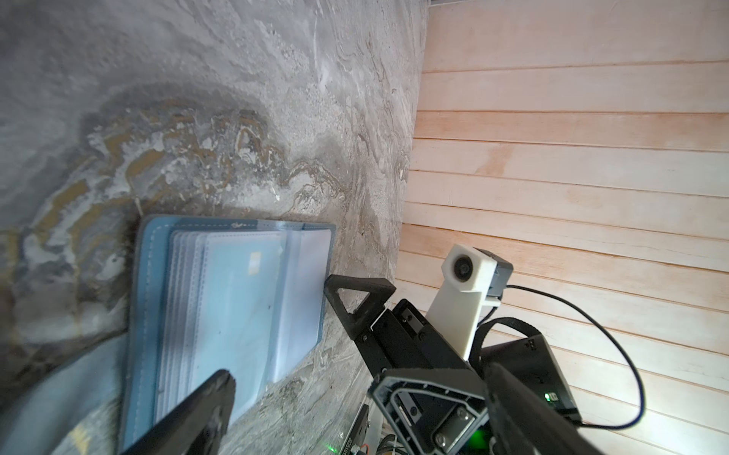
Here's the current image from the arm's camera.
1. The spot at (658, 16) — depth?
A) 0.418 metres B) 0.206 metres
A
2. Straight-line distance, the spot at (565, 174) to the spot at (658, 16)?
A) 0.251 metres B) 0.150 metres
A
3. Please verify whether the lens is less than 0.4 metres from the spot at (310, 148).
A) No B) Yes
B
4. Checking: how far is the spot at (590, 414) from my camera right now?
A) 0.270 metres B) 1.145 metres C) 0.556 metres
C
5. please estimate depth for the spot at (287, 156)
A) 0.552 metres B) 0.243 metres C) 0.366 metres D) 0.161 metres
D
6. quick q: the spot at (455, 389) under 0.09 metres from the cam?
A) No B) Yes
A
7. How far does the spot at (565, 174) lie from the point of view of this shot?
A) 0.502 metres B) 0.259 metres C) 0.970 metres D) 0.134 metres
A
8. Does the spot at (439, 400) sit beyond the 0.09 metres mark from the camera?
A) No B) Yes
B
